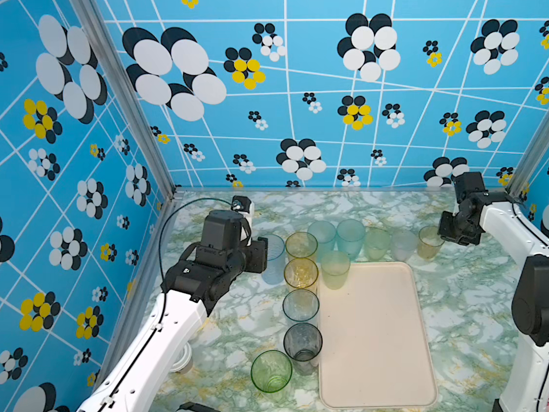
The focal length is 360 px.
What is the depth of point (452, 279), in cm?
101.1
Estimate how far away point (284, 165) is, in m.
1.199
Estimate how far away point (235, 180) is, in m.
1.249
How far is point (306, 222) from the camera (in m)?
1.157
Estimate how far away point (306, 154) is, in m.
1.167
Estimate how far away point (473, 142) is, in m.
1.129
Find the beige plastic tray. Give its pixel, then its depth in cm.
(361, 349), 87.9 cm
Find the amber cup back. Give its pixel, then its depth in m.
(307, 245), 0.974 m
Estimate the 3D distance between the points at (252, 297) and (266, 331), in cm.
10.6
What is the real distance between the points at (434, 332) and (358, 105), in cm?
65.2
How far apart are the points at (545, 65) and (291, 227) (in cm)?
82.2
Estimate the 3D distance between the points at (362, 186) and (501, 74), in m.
0.538
